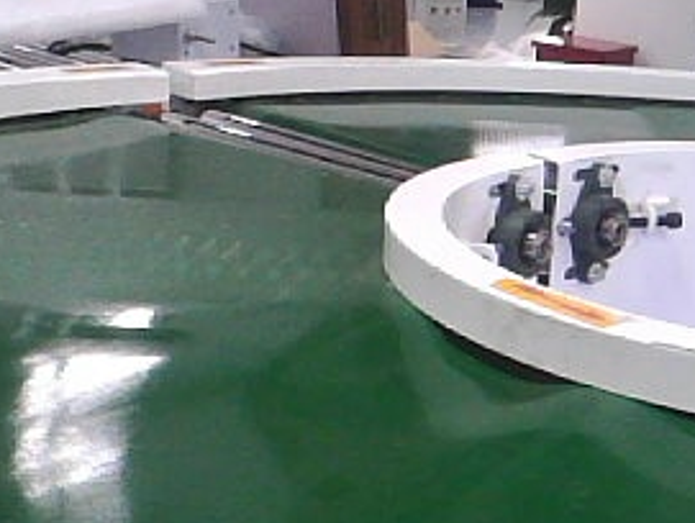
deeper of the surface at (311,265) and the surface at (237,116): surface at (237,116)
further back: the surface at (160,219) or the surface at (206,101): surface at (206,101)
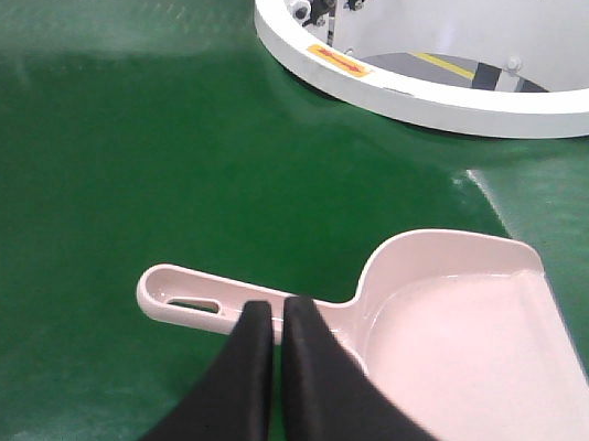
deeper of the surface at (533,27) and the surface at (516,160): surface at (533,27)
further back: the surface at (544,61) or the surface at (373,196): surface at (544,61)
